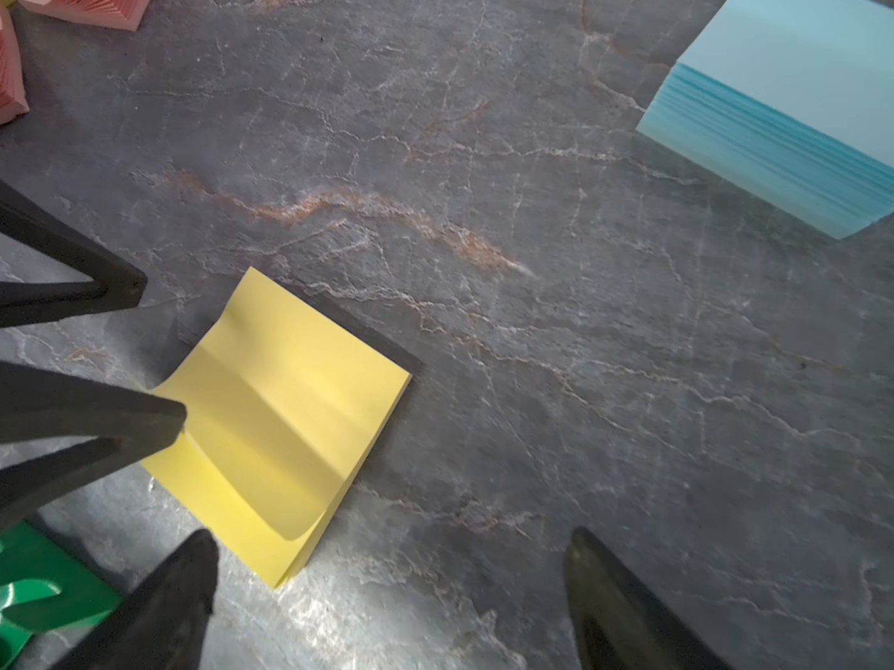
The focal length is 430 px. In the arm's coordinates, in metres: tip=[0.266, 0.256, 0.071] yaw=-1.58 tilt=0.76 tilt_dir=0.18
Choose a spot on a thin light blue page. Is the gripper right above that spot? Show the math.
Thin light blue page: pixel (857, 68)
Spot straight below the gripper: (416, 517)
Error right in the picture ≈ 0.158 m
Error up in the picture ≈ 0.139 m
Picture right, in the arm's axes = (cos(yaw), sin(yaw)) = (cos(-1.58), sin(-1.58)) = (-0.009, -1.000)
Picture up, in the arm's axes = (-sin(yaw), cos(yaw)) = (1.000, -0.009)
Move = error right × picture right + error up × picture up = 0.158 × (-0.009, -1.000) + 0.139 × (1.000, -0.009) = (0.138, -0.159) m
Goal = tip + move = (0.266, 0.256) + (0.138, -0.159) = (0.404, 0.097) m
Length of the move = √(0.138² + (-0.159)²) = 0.211 m
Lined up (within 0.02 m)? 0.211 ≥ 0.02, so no
